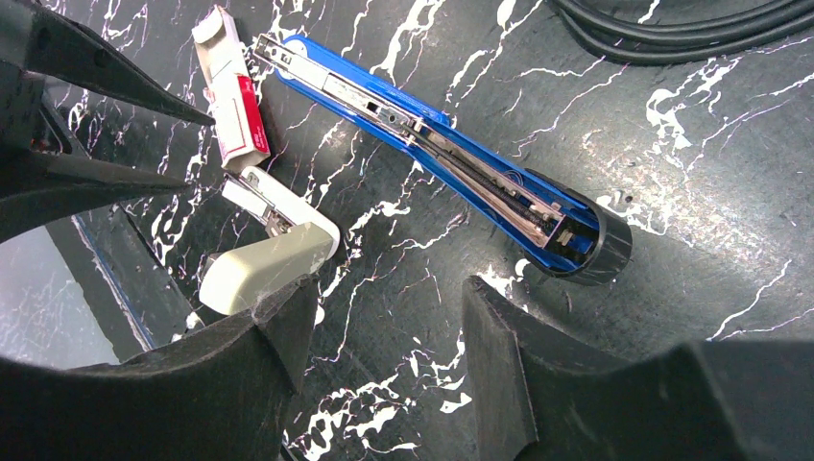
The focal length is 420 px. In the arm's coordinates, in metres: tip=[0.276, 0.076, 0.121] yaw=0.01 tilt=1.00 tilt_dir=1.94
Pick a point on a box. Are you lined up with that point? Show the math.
Box: pixel (235, 110)
Spot straight below the gripper: (481, 268)
Error right in the image ≈ -0.183 m
Error up in the image ≈ 0.117 m
Image right, in the arm's axes = (cos(yaw), sin(yaw)) = (cos(0.01), sin(0.01)) = (1.000, 0.010)
Image up, in the arm's axes = (-sin(yaw), cos(yaw)) = (-0.010, 1.000)
Move = error right × image right + error up × image up = -0.183 × (1.000, 0.010) + 0.117 × (-0.010, 1.000) = (-0.184, 0.115) m
New position = tip + move = (0.276, 0.076) + (-0.184, 0.115) = (0.092, 0.191) m
Length of the move = √((-0.184)² + 0.115²) = 0.217 m
Lined up (within 0.02 m)? 0.217 ≥ 0.02, so no
